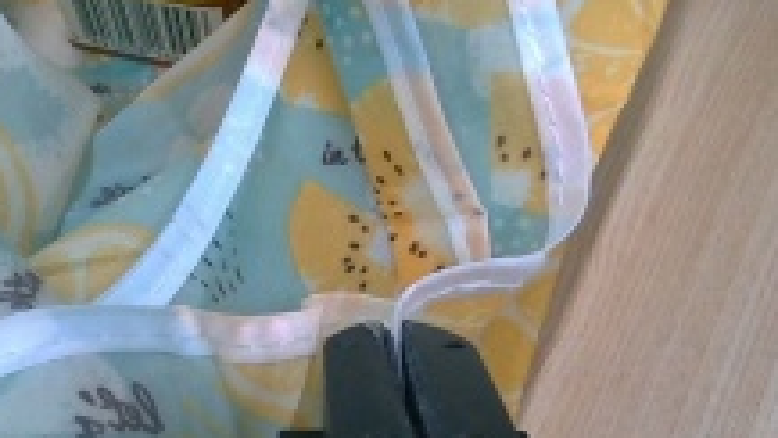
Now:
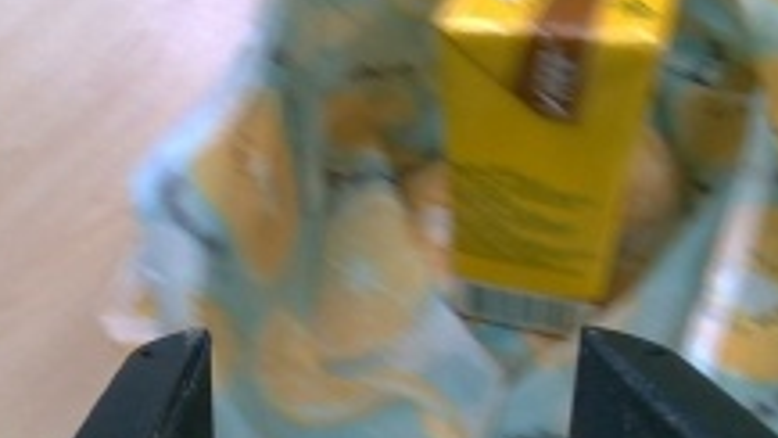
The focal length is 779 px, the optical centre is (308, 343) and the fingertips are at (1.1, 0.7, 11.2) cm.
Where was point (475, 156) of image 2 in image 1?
out of view
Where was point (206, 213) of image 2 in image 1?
out of view
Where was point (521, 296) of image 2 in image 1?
[131, 3]
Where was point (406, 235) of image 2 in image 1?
out of view
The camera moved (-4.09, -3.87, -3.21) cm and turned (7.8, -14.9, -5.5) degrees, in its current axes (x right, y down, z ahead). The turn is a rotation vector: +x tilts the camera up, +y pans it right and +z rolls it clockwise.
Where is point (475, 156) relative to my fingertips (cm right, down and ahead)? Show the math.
In image 1: out of view, so can't triangulate
Depth by eye ≈ 17.0 cm
Right of the camera = (x − centre x) × depth ÷ focal length = (475 − 308) × 17.0 ÷ 779 = 3.6 cm
Down from the camera = (y − centre y) × depth ÷ focal length = (156 − 343) × 17.0 ÷ 779 = -4.1 cm
From the fingertips = (right, down, depth) − fingertips = (3.6, -4.1, 17.0) − (1.1, 0.7, 11.2) = (2.5, -4.8, 5.8) cm
Between the fingers? no
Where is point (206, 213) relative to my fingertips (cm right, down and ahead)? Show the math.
In image 1: out of view, so can't triangulate
Depth by eye ≈ 17.1 cm
Right of the camera = (x − centre x) × depth ÷ focal length = (206 − 308) × 17.1 ÷ 779 = -2.2 cm
Down from the camera = (y − centre y) × depth ÷ focal length = (213 − 343) × 17.1 ÷ 779 = -2.9 cm
From the fingertips = (right, down, depth) − fingertips = (-2.2, -2.9, 17.1) − (1.1, 0.7, 11.2) = (-3.3, -3.6, 5.9) cm
Between the fingers? no
